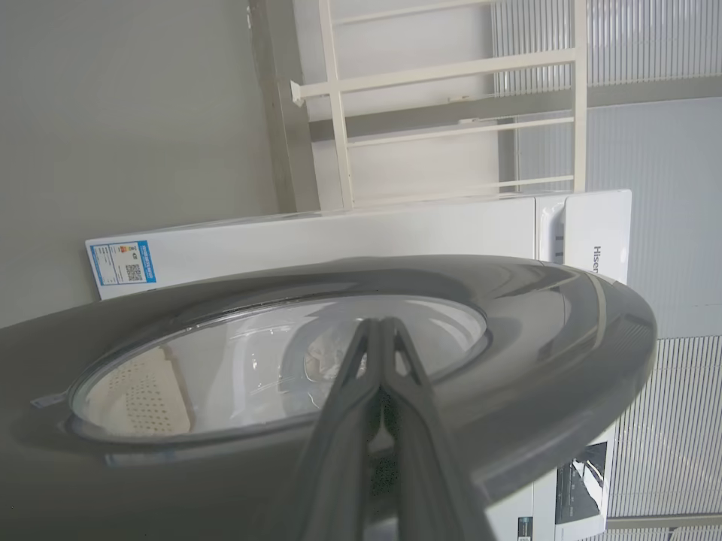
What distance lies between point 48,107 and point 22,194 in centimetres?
13.3

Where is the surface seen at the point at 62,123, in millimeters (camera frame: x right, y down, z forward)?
(-434, -214, 542)

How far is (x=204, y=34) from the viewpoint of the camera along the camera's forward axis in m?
0.822

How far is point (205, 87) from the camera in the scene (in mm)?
824

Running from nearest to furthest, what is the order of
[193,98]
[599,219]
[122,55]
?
[599,219] → [122,55] → [193,98]

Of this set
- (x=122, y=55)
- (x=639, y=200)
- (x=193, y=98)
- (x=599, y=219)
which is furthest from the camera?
(x=639, y=200)

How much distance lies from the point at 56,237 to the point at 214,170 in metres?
0.365

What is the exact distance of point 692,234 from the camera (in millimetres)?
1050

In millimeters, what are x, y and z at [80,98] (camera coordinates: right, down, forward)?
(-427, -264, 566)

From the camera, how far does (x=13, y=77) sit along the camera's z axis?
1.559 ft

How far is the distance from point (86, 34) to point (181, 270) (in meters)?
0.406

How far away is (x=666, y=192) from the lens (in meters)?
1.036

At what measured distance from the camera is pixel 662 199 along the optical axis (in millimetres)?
1043

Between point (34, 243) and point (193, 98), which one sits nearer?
point (34, 243)

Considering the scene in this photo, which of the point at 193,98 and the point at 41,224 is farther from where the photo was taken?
the point at 193,98

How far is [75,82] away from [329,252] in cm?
47.3

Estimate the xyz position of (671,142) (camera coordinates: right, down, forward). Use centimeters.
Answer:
(93.3, -38.7, 99.5)

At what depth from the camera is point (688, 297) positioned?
109.1 centimetres

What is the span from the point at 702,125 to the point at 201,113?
1.377 meters

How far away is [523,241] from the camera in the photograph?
0.434m

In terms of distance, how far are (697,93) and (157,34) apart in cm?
139.3

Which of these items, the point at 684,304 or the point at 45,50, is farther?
the point at 684,304

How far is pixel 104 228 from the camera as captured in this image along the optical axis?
0.604 m
